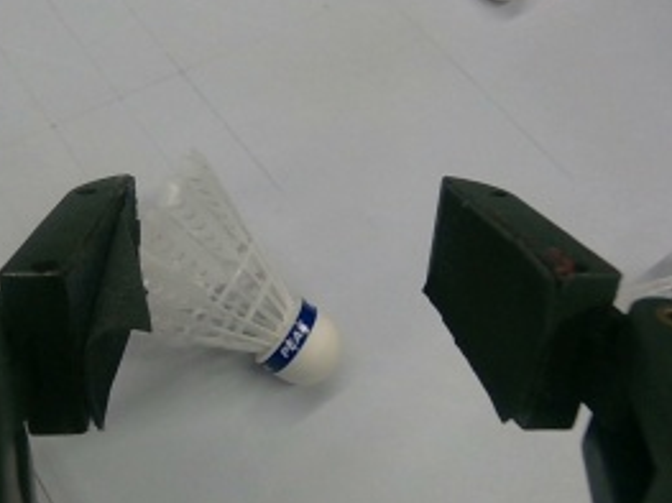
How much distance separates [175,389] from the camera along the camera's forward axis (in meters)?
0.179

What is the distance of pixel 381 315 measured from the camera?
0.212 meters

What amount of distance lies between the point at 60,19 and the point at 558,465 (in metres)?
0.270

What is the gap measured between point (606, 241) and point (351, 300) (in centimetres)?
12.2

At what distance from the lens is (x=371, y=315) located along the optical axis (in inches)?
8.30

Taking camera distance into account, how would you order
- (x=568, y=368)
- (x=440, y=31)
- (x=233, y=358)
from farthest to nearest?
1. (x=440, y=31)
2. (x=233, y=358)
3. (x=568, y=368)

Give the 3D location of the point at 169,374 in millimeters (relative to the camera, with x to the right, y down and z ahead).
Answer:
(-56, 41, 181)

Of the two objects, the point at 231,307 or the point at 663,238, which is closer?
the point at 231,307

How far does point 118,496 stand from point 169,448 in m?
0.020

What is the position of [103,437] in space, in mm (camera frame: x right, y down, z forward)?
(-73, 59, 166)

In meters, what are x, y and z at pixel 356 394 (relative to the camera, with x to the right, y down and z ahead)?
(0.006, 0.050, 0.196)

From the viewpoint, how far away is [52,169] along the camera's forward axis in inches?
7.91

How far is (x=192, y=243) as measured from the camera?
149 mm

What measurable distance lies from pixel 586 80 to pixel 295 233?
0.605 ft

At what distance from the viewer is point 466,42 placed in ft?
0.961

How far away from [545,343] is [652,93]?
28.0 cm

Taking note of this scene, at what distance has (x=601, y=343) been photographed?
85 millimetres

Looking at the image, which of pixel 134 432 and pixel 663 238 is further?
pixel 663 238

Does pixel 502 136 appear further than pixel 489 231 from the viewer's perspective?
Yes

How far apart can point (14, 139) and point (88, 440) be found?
12.0 cm

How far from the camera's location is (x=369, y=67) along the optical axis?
0.876 ft

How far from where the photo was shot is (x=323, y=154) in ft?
0.780

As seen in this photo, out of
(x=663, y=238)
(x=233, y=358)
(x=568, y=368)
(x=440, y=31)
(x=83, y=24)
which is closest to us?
(x=568, y=368)
